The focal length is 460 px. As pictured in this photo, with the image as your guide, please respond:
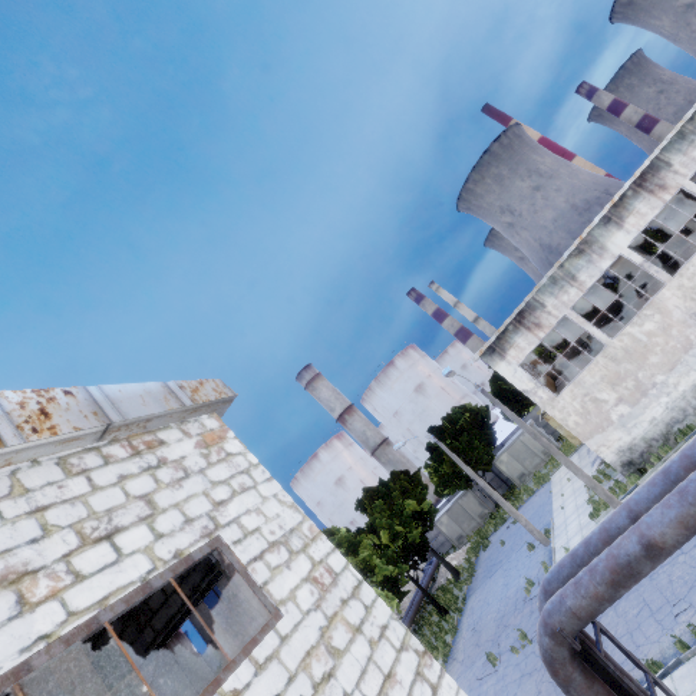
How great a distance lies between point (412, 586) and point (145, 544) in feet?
150

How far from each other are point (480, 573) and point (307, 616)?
34975 millimetres

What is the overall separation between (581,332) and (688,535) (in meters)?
22.5

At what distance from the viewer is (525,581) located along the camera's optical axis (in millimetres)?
26579

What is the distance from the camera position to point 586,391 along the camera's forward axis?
2489 cm

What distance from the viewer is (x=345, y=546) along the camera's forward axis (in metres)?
32.0

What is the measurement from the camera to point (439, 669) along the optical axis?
555 centimetres

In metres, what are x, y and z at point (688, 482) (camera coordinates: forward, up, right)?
(7.15, -2.02, 5.12)

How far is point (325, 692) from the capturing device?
173 inches

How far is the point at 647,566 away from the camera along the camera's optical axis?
7.26m

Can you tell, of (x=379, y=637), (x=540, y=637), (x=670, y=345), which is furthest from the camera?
(x=670, y=345)

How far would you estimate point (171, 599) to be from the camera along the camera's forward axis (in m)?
6.81

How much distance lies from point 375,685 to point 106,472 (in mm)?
3467

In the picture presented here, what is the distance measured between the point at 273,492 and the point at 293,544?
76cm

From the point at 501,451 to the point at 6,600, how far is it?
4657 cm

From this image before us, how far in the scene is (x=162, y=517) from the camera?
4747 millimetres

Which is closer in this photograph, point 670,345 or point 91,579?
point 91,579

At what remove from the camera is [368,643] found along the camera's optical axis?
517cm

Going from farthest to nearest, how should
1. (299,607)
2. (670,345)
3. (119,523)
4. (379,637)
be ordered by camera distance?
(670,345) → (379,637) → (299,607) → (119,523)

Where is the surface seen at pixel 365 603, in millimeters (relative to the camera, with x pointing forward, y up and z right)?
(5621, -3022, 195)

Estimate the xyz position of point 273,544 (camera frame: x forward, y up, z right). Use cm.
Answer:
(542, -227, -87)

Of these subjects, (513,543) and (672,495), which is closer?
(672,495)

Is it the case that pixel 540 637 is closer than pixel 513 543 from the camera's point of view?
Yes
